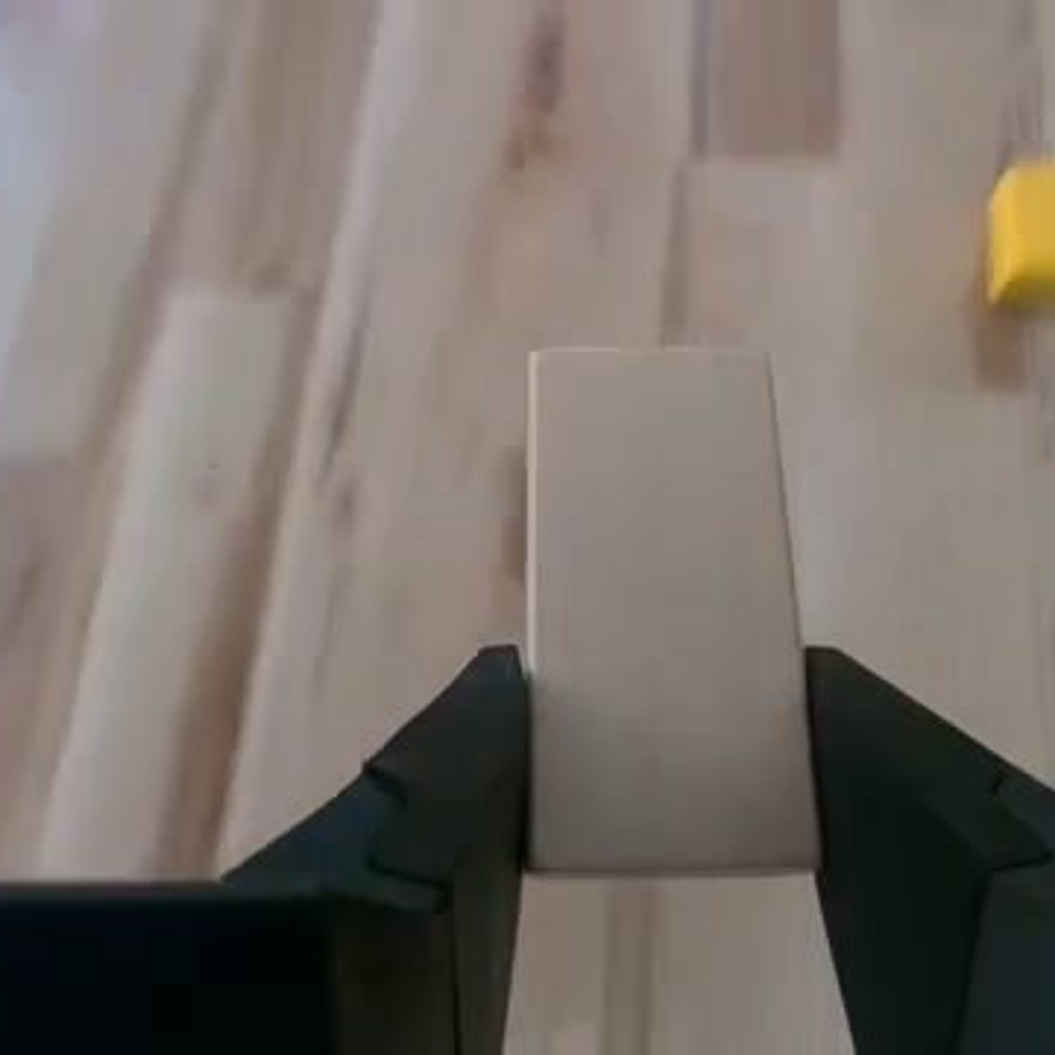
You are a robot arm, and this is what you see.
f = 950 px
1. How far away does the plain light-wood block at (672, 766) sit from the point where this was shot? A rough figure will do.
approx. 9 cm
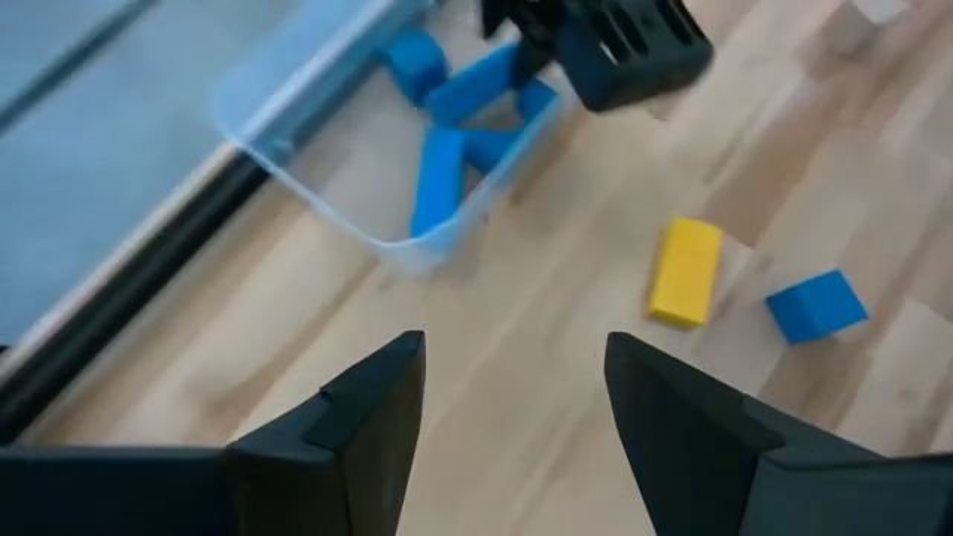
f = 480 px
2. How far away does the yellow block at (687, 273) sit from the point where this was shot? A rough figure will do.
approx. 28 cm
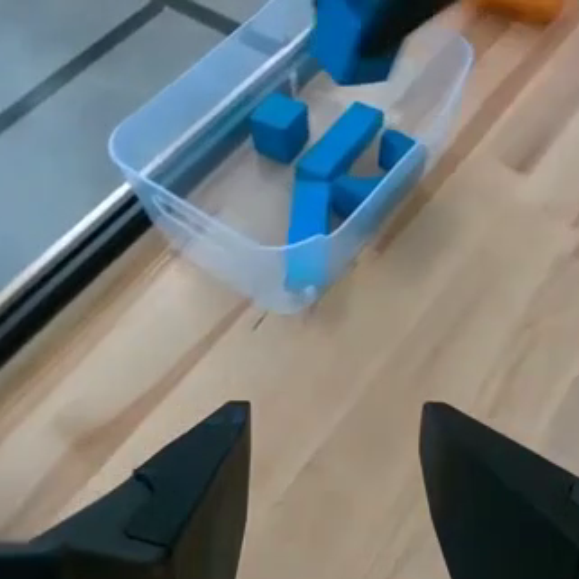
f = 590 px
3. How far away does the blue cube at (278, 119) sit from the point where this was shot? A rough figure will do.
approx. 40 cm
